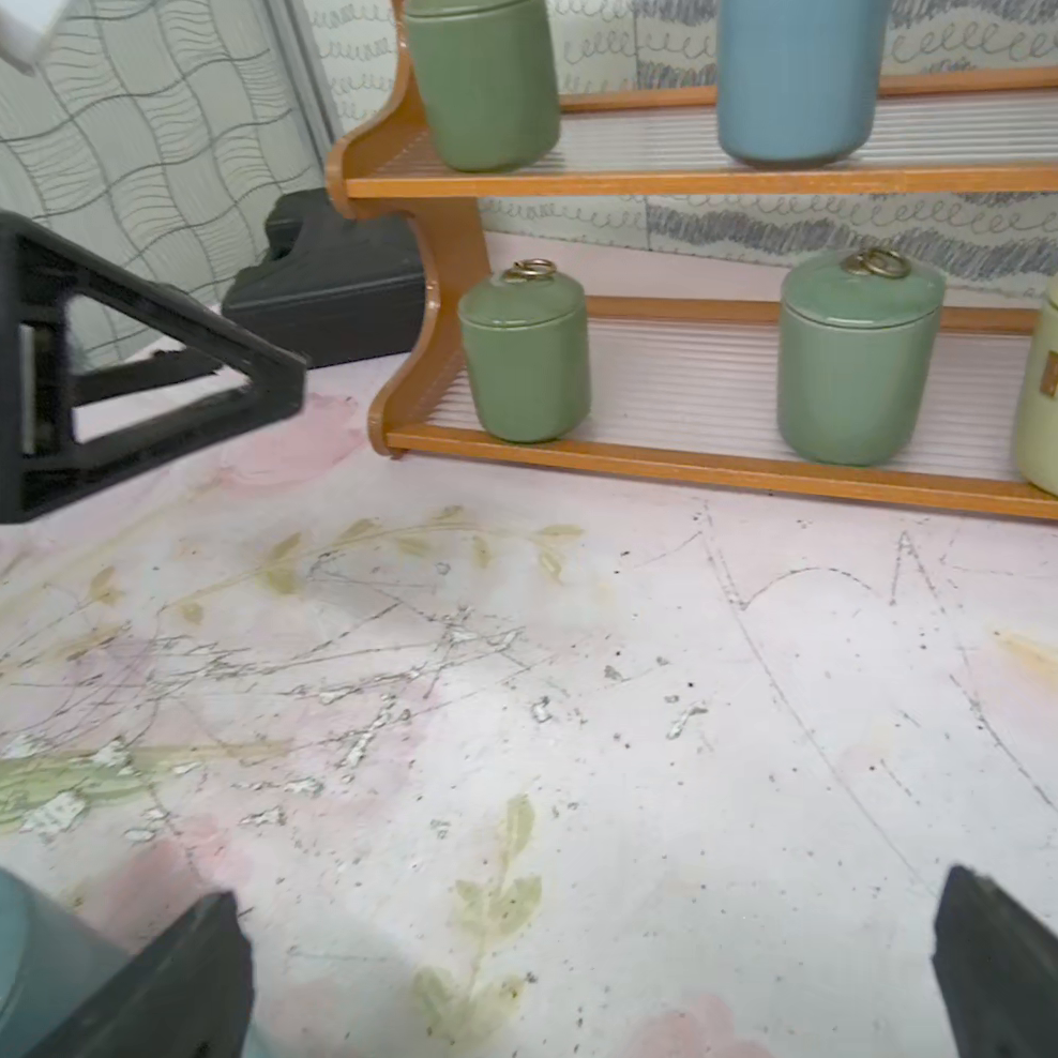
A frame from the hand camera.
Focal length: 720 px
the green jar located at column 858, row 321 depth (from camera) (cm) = 34.8
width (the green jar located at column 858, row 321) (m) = 0.074
